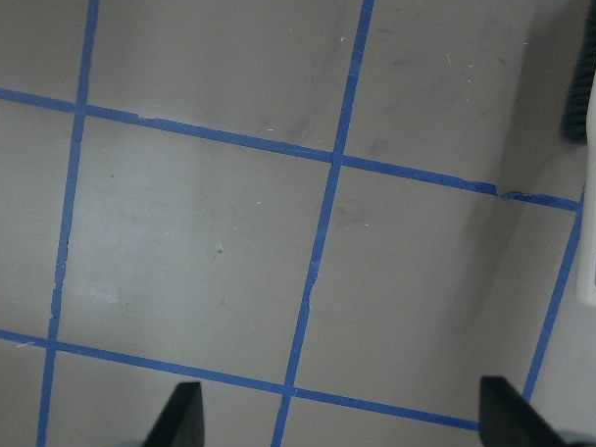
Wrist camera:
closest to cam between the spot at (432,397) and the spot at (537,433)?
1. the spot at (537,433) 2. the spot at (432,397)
1

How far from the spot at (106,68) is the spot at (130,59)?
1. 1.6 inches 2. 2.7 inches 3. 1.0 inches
3

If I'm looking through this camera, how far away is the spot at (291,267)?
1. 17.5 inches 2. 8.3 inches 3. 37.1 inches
1

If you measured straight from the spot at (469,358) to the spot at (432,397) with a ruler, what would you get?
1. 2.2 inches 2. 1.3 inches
1

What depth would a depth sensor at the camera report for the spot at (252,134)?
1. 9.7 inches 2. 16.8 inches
2

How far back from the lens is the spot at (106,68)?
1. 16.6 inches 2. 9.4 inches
1

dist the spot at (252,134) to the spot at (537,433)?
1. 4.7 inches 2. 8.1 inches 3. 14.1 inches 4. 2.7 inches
3

